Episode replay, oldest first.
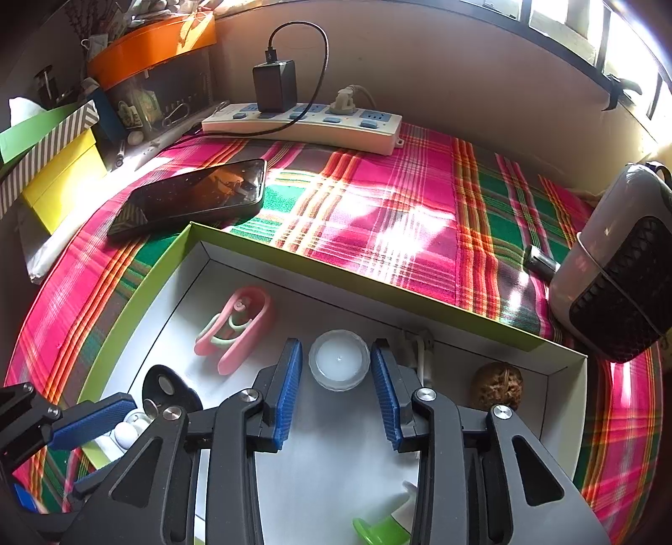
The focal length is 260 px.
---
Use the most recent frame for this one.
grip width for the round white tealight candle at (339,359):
2.7 centimetres
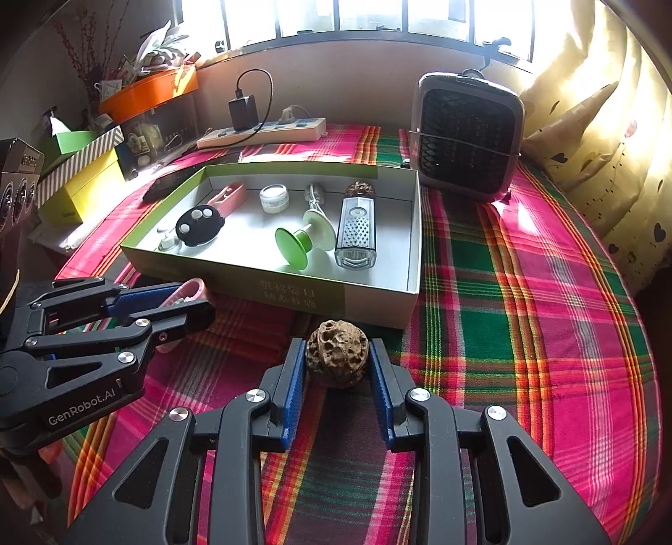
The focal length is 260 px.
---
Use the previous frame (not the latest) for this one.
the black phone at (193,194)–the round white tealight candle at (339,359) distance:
18.5 centimetres
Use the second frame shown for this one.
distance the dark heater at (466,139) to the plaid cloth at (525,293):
15.4 centimetres
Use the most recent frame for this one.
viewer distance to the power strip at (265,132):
38.8 centimetres
